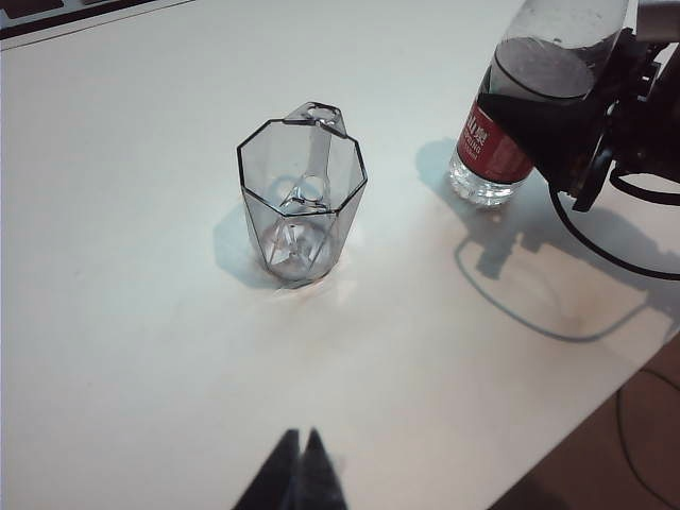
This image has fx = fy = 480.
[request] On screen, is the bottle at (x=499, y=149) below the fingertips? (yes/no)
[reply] No
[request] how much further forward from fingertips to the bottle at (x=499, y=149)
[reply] Around 299 millimetres
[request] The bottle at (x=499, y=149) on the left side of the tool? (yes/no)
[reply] No
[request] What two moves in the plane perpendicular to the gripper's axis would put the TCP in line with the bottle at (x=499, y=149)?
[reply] Right by 121 millimetres, then down by 28 millimetres
